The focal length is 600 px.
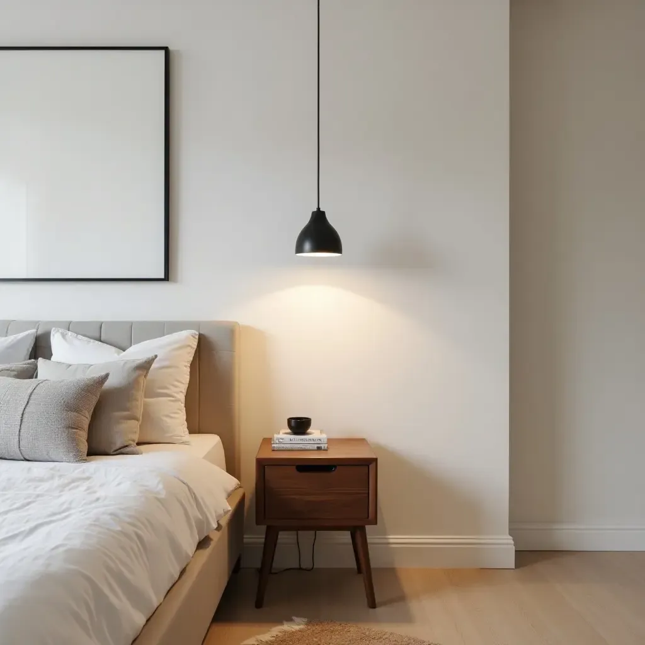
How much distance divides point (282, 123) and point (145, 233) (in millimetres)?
805

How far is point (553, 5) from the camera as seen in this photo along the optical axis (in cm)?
297

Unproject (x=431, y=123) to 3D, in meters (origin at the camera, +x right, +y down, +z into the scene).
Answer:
(0.50, -0.91, 2.76)

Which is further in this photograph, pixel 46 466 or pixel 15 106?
pixel 15 106

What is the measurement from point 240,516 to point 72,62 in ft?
7.06

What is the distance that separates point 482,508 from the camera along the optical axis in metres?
2.74

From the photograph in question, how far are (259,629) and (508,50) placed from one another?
8.67ft

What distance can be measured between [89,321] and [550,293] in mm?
2192

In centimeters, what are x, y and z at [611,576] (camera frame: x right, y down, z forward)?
(125, 109, 260)

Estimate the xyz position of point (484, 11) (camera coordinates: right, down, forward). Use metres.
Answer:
(0.74, -1.41, 2.74)

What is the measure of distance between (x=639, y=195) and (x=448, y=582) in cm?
205

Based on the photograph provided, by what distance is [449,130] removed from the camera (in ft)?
9.04

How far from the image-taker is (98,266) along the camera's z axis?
276 cm

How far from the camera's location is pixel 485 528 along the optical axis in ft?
8.98

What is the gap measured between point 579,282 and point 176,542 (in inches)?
89.9

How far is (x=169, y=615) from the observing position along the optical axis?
1430 mm

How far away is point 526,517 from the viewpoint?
116 inches

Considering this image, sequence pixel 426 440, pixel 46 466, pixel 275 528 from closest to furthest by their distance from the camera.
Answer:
pixel 46 466 < pixel 275 528 < pixel 426 440

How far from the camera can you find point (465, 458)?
9.02ft

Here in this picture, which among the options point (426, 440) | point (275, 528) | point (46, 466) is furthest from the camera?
point (426, 440)

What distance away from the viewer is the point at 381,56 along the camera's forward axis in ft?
9.04

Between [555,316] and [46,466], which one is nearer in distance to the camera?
[46,466]

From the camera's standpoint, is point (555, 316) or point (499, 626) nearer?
point (499, 626)
